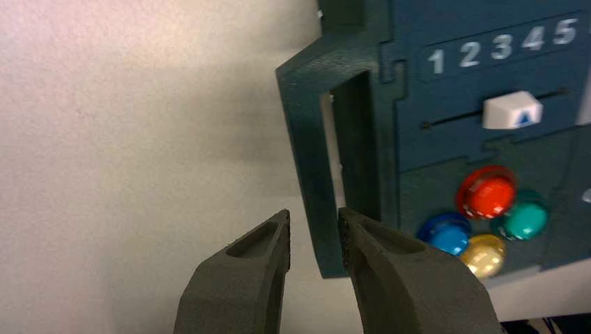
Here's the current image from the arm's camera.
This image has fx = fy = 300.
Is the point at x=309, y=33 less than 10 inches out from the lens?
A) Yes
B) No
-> A) Yes
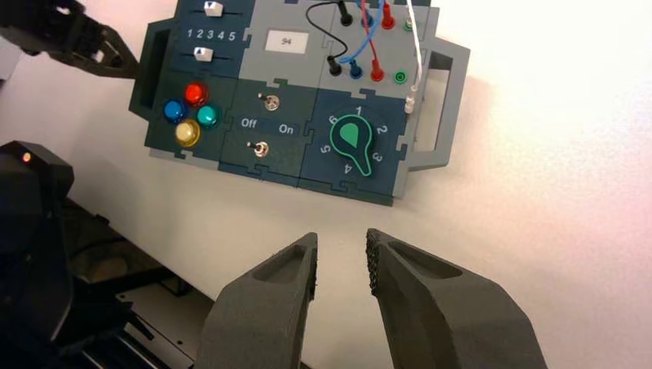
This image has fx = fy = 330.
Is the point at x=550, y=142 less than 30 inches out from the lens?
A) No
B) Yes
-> B) Yes
